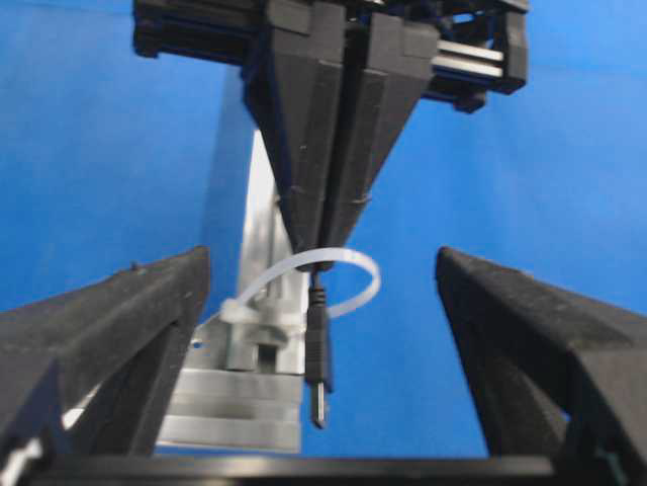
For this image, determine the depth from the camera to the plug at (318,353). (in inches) approx. 8.3 in
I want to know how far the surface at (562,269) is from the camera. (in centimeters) approx. 32.5 cm
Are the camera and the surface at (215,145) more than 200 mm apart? yes
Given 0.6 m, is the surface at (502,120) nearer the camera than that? yes
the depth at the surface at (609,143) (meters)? approx. 0.390 m
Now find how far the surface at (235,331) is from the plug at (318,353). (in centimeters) approx. 5.0 cm
